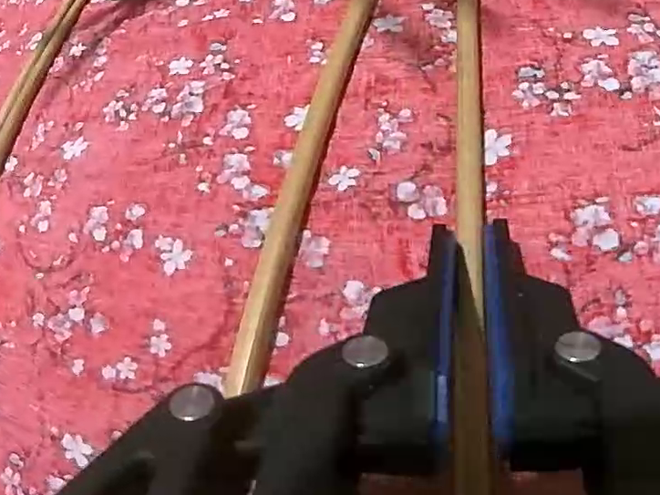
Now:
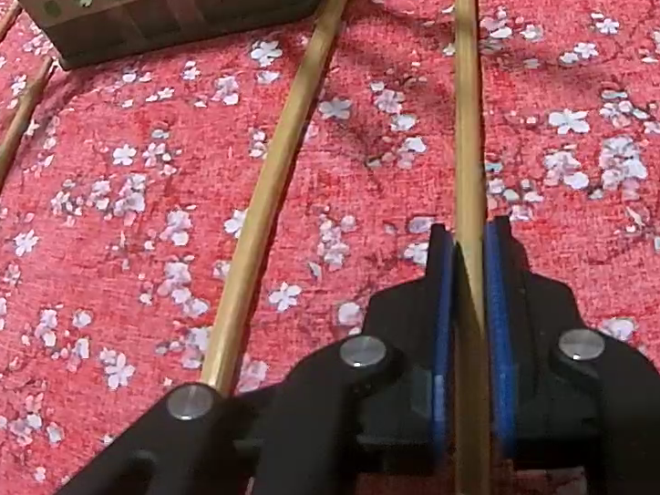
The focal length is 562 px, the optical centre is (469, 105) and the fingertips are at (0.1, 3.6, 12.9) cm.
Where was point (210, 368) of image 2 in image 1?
[270, 248]
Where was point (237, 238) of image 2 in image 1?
[298, 131]
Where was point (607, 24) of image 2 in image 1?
out of view
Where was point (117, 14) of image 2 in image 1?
out of view
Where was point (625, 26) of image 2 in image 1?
out of view
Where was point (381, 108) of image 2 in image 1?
[432, 24]
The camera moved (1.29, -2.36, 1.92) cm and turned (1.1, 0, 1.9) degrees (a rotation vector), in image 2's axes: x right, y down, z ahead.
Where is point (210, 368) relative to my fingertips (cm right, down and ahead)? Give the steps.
Match in image 1: (270, 248)
Lens distortion: too large to triangulate
Depth by eye ~ 11.2 cm
Right of the camera ~ -6.1 cm
Down from the camera ~ 6.2 cm
Offset = (right, down, depth) - fingertips = (-6.1, 6.2, 11.2) - (0.1, 3.6, 12.9) = (-6.2, 2.6, -1.7) cm
Between the fingers? no
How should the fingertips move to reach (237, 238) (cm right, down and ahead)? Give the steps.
Match in image 1: (298, 131)
Lens distortion: too large to triangulate
Depth by eye ~ 13.9 cm
Right of the camera ~ -6.2 cm
Down from the camera ~ 3.6 cm
Offset = (right, down, depth) - fingertips = (-6.2, 3.6, 13.9) - (0.1, 3.6, 12.9) = (-6.3, 0.0, 1.0) cm
Between the fingers? no
